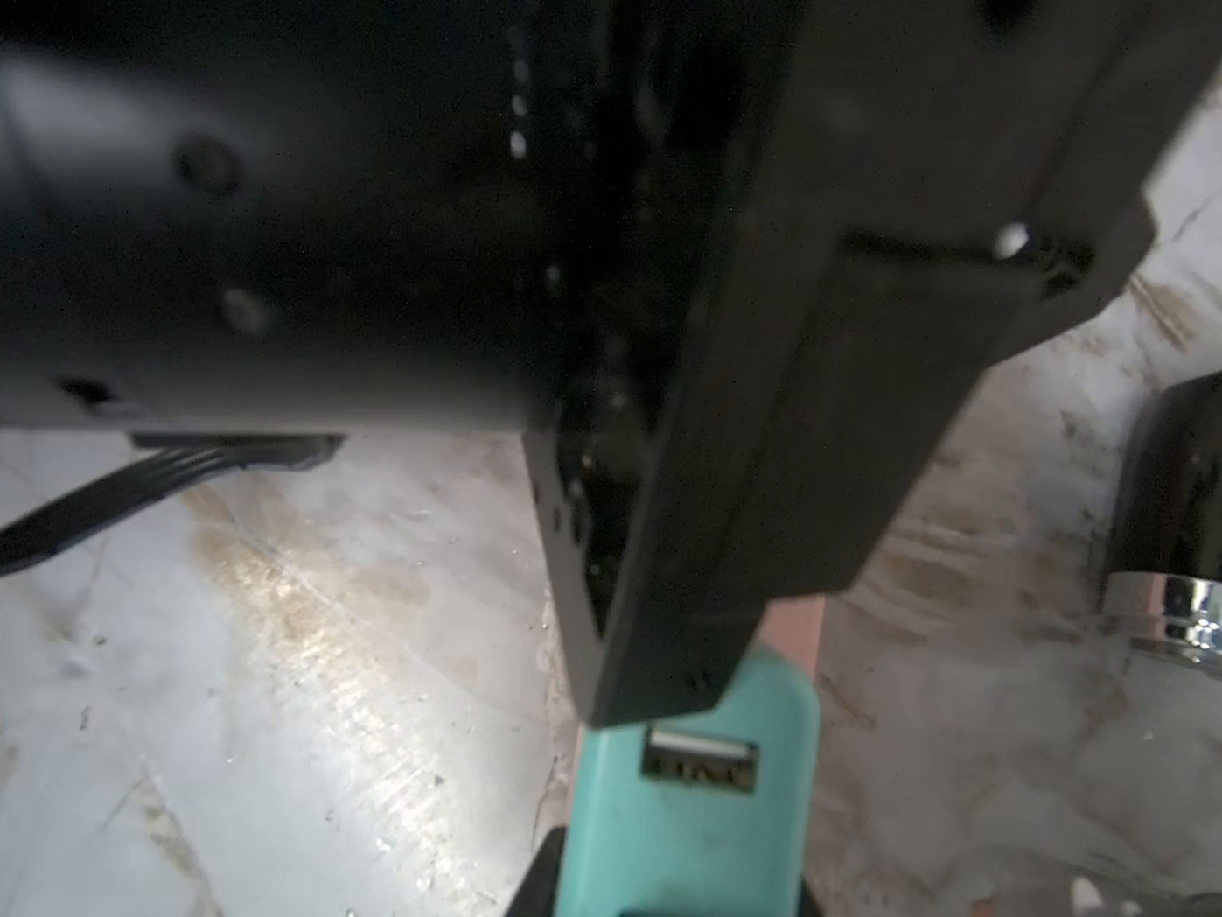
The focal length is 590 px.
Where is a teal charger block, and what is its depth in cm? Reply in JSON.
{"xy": [737, 847], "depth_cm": 6.2}
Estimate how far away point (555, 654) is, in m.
0.137
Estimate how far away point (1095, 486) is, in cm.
15.8
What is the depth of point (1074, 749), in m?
0.153
